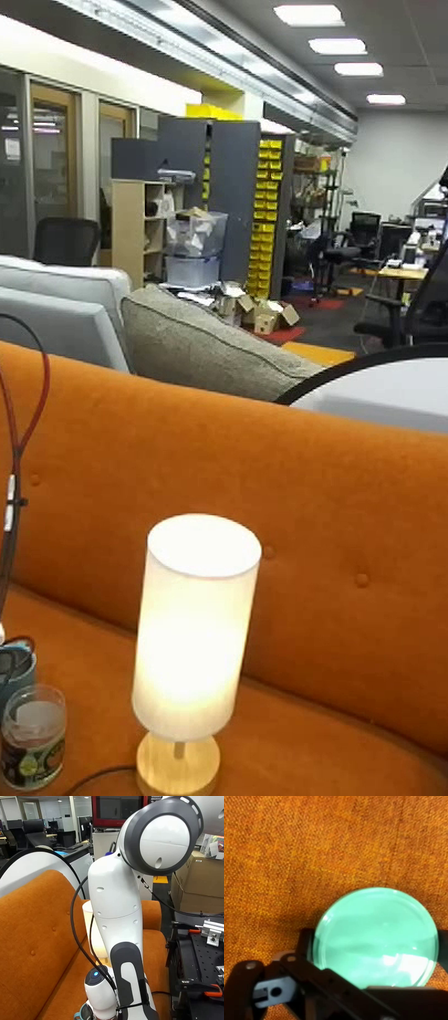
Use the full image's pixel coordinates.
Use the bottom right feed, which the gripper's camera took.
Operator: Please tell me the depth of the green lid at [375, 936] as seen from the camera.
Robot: 148 mm
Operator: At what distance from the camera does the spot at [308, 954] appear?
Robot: 126 mm
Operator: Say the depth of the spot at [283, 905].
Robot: 155 mm
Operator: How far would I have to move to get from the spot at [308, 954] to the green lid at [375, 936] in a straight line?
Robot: 47 mm
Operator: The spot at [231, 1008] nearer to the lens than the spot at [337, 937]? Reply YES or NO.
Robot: YES
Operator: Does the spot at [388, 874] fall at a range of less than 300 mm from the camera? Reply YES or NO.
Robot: YES
